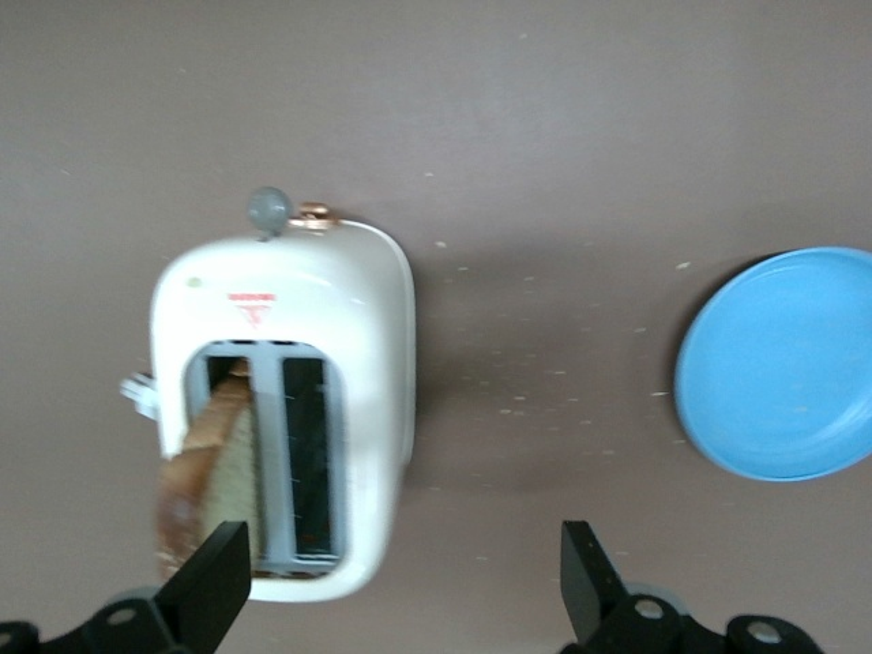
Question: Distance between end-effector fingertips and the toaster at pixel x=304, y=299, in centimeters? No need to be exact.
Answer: Looks like 15 cm.

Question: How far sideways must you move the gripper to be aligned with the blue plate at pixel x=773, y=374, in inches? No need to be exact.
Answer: Best guess: 11 in right.

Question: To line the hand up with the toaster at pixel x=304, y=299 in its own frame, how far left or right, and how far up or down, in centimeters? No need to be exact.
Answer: It's 6 cm left and 7 cm up.

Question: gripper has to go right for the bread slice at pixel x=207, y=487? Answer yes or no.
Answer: No

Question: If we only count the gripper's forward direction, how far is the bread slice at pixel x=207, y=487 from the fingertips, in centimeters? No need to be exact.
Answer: 8 cm ahead.

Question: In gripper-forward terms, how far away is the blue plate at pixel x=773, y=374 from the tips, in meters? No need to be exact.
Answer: 0.28 m in the pointing direction.

